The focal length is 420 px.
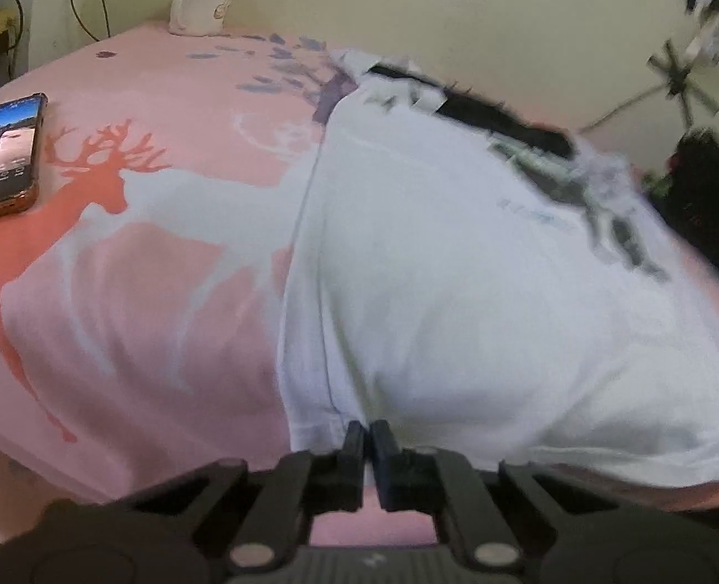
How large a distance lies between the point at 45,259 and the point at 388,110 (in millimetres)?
308

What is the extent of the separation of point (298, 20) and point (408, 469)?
26.49 inches

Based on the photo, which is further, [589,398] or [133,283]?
[589,398]

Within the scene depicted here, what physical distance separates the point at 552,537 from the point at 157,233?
18.4 cm

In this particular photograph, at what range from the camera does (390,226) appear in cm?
22.5

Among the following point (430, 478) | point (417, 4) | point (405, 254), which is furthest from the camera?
point (417, 4)

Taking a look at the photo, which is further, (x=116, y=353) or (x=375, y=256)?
(x=375, y=256)

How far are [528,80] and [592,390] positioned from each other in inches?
24.25

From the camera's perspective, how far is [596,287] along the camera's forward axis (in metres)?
0.254

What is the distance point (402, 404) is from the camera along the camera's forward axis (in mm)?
166

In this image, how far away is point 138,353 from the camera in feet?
0.447

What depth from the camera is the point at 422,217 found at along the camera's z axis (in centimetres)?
23.9

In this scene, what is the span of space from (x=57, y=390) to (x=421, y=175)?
254 mm

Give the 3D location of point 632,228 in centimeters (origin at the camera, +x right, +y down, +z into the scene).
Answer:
(29.0, -7.5, 36.7)

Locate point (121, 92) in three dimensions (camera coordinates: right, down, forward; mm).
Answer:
(-195, -168, 268)

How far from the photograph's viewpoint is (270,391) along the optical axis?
0.149 meters

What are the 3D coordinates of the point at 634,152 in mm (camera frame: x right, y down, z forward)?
(549, -300, 663)

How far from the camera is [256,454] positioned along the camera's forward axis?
14.8 cm

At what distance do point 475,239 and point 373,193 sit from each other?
0.067m

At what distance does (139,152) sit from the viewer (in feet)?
0.694

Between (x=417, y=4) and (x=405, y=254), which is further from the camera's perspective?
(x=417, y=4)

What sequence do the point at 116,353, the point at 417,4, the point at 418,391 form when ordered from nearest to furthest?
the point at 116,353 → the point at 418,391 → the point at 417,4

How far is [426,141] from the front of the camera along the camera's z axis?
1.084 feet
